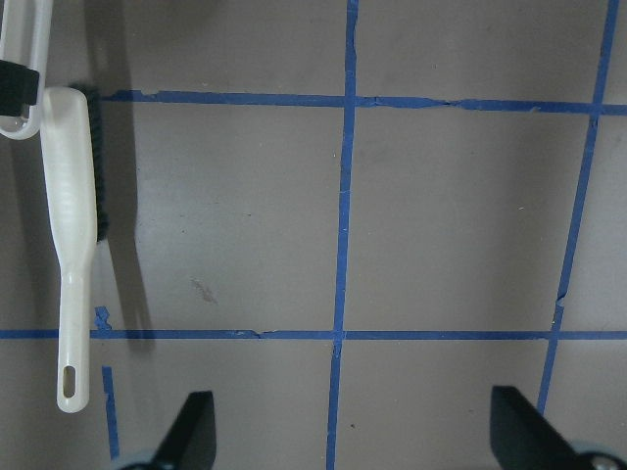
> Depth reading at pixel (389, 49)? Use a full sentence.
The distance between the lens and pixel (389, 49) is 41.2 centimetres.
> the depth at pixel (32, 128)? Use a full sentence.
In camera coordinates, pixel (32, 128) has a depth of 33.1 centimetres.
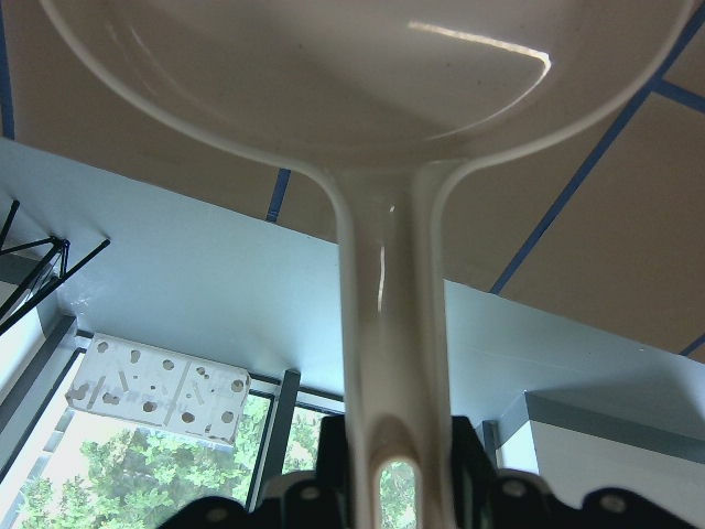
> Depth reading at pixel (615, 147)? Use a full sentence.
The distance between the lens and pixel (615, 147) is 40.8 centimetres.
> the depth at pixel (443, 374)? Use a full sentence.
In camera coordinates, pixel (443, 374) has a depth of 14.2 centimetres.
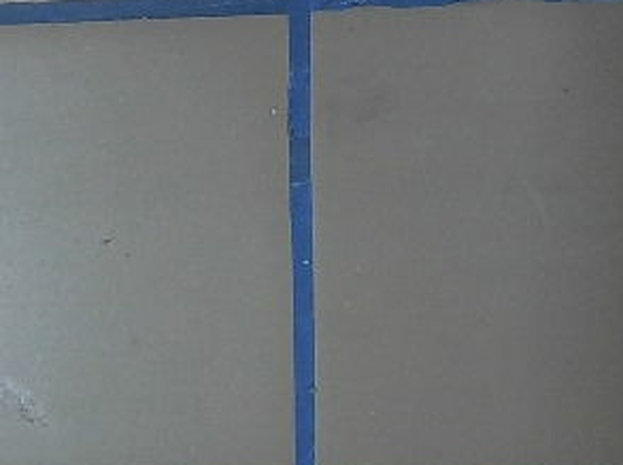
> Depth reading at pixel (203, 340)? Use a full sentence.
The distance between the lens and pixel (203, 340) is 48.3 centimetres.
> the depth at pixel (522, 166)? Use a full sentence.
In camera coordinates, pixel (522, 166) has a depth of 47.3 centimetres.
